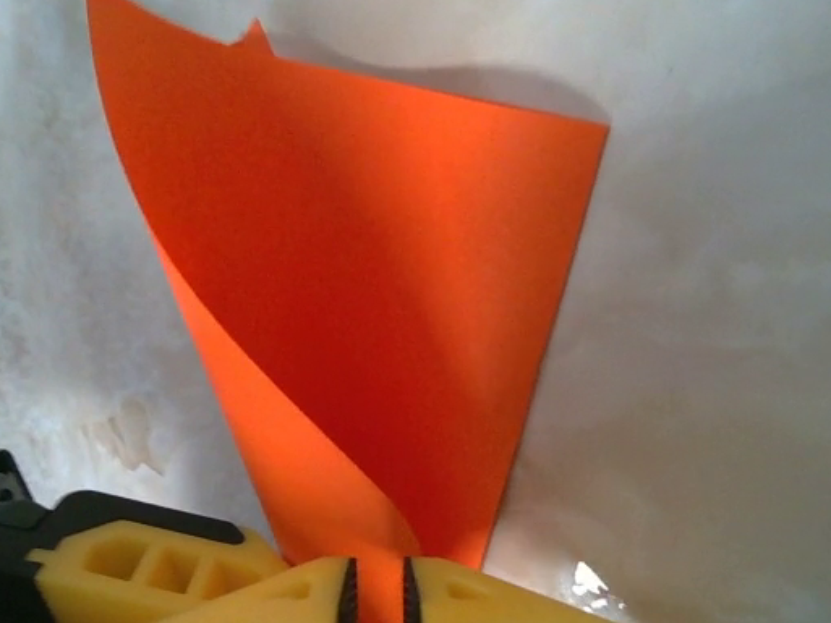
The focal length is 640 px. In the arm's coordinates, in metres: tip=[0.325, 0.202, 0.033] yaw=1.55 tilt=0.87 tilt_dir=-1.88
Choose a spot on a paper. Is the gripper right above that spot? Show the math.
Paper: pixel (378, 279)
Going straight down, the gripper lands at: (473, 540)
Error right in the image ≈ -0.020 m
Error up in the image ≈ 0.043 m
Image right, in the arm's axes = (cos(yaw), sin(yaw)) = (cos(1.55), sin(1.55)) = (0.021, 1.000)
Image up, in the arm's axes = (-sin(yaw), cos(yaw)) = (-1.000, 0.021)
Move = error right * image right + error up * image up = -0.020 * (0.021, 1.000) + 0.043 * (-1.000, 0.021) = (-0.043, -0.019) m
Goal = tip + move = (0.325, 0.202) + (-0.043, -0.019) = (0.282, 0.183) m
Distance to move = sqrt((-0.043)^2 + (-0.019)^2) = 0.047 m
Lined up (within 0.02 m)? 0.047 >= 0.02, so no
